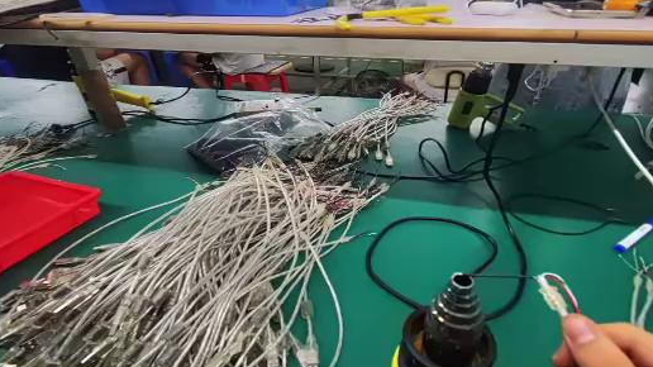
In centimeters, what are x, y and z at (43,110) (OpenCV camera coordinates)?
(-88.3, -30.7, 123.9)

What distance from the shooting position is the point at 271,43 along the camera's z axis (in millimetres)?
445

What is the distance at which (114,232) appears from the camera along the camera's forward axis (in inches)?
28.70

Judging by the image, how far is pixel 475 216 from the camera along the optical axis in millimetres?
721

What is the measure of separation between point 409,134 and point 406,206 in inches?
13.63

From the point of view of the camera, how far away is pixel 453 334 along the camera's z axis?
0.292 meters

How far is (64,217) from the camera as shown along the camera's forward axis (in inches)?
27.83

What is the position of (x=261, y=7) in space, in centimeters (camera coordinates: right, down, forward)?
(-9.2, -32.1, 50.2)

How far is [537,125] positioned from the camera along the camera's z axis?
1.074m

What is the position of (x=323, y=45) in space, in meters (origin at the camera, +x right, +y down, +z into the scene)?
(-0.004, -0.209, 0.425)

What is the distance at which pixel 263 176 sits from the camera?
724 mm

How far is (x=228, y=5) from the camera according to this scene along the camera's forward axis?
50.9cm

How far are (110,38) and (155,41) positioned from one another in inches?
2.70

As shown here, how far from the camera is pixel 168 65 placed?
89.18 inches
